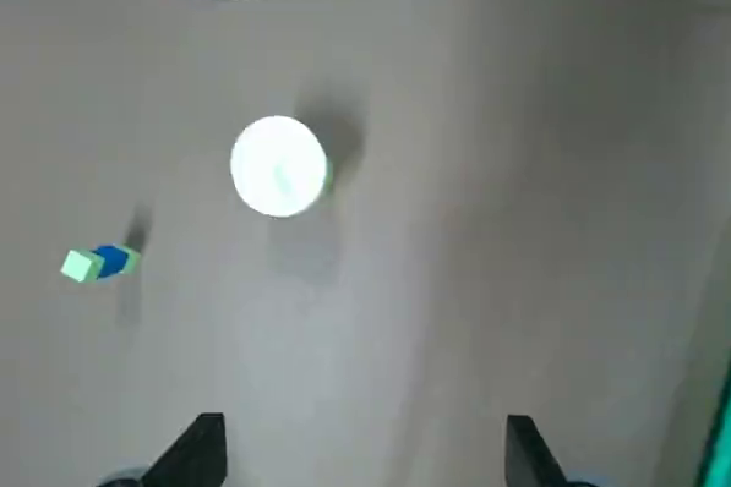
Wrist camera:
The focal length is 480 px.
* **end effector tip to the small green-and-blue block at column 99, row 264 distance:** 363 mm
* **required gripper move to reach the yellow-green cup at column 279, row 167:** Left by 83 mm, up by 101 mm, forward by 223 mm
